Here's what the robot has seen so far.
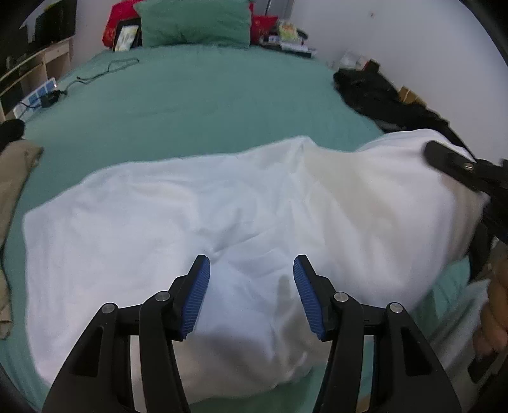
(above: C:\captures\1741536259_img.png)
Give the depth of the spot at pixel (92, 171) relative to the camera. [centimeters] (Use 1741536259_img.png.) ~17.9 cm
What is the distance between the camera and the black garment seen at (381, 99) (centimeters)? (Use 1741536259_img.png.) ~41.2 cm
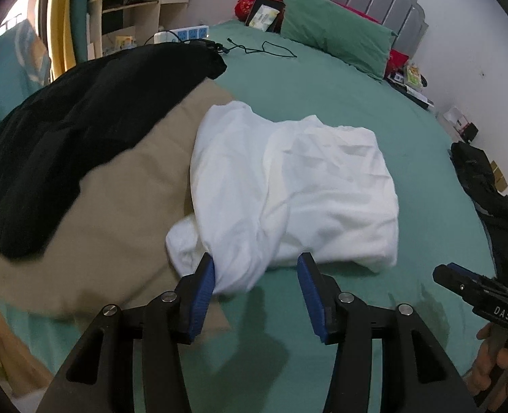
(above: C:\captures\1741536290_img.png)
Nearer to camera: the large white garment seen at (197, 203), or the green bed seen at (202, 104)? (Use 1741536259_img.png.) the large white garment
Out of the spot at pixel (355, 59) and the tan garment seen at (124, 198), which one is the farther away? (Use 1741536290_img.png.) the spot at pixel (355, 59)
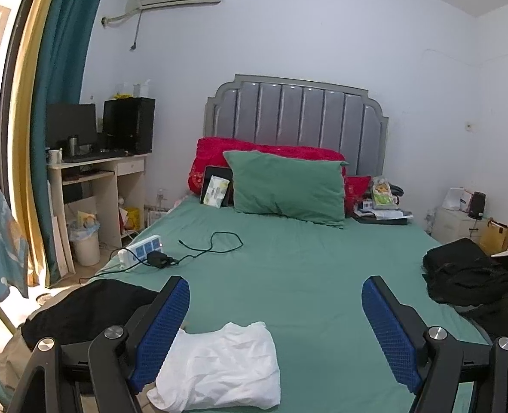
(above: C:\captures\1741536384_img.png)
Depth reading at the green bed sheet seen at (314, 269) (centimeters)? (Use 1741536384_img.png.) ~86.4 cm
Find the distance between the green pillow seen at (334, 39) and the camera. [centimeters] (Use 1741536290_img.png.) ~73.4 cm
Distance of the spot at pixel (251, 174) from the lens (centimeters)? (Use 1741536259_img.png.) ~19.8 cm
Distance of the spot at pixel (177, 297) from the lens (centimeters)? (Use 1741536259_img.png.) ~7.4 cm
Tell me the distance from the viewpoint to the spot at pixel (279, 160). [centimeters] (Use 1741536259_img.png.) ~21.4 cm
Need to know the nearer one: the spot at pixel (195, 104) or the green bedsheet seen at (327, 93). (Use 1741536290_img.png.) the spot at pixel (195, 104)
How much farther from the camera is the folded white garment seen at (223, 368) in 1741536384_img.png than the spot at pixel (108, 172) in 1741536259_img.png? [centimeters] 24.7 cm
